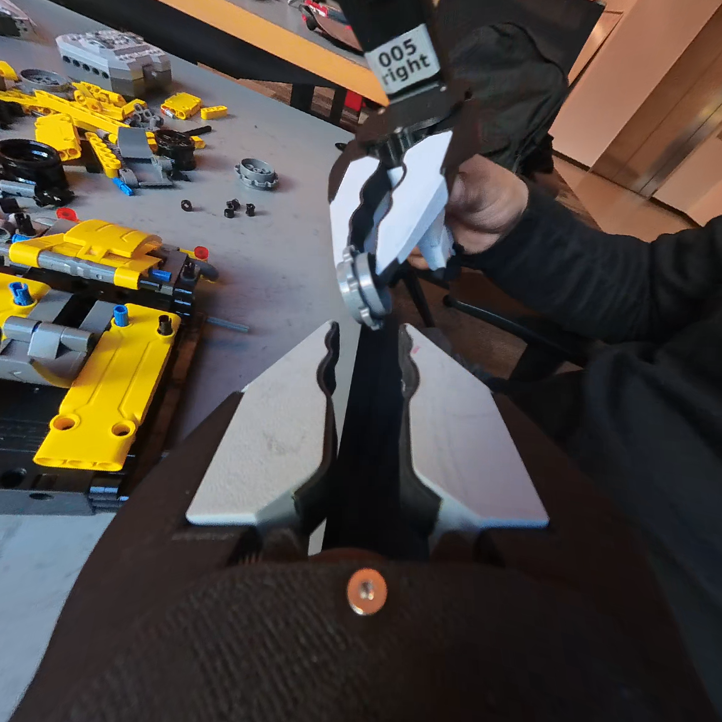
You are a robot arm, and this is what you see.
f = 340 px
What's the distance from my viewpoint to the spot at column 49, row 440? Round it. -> Measured from the camera, the spot at column 49, row 440 is 11 cm away.
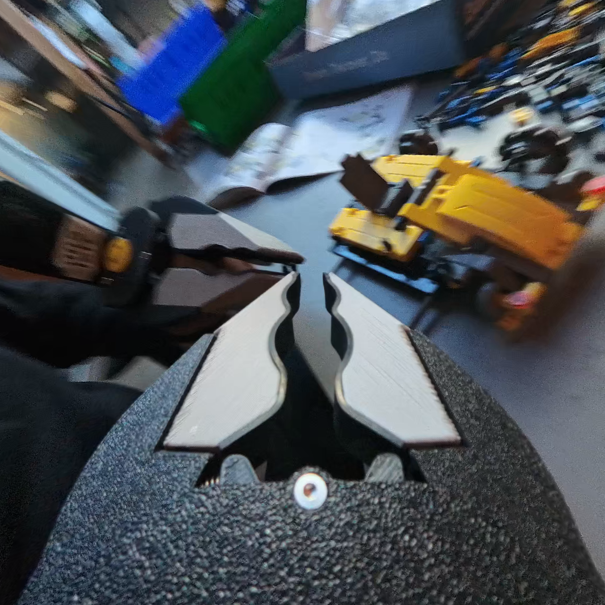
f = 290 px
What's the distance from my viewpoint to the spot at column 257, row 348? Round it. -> Measured from the camera, the spot at column 257, row 348 is 9 cm away.
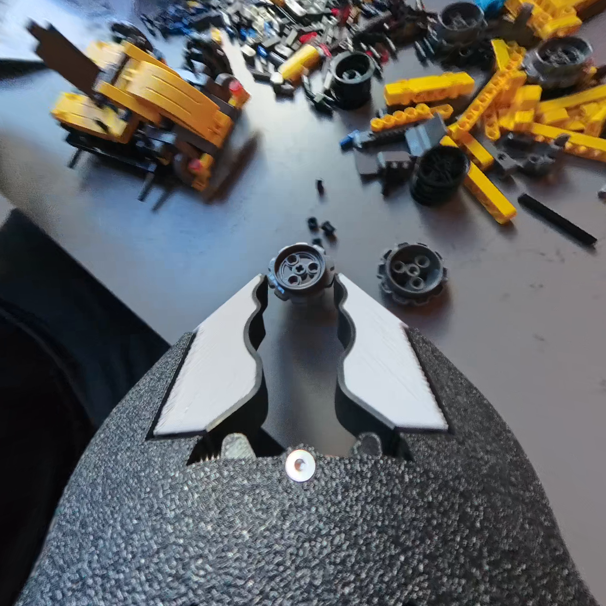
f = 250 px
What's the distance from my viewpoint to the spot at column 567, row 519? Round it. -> Measured from the camera, the spot at column 567, row 519 is 12 cm away.
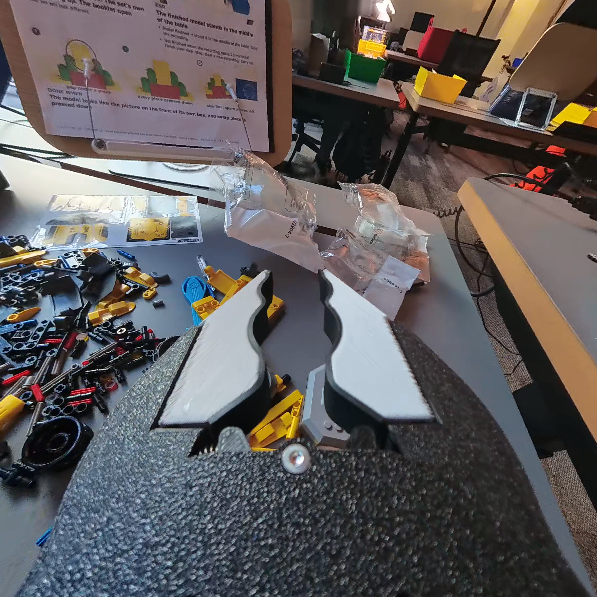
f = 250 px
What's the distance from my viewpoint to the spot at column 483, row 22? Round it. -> Measured from the camera, the spot at column 483, row 22 is 378 cm away.
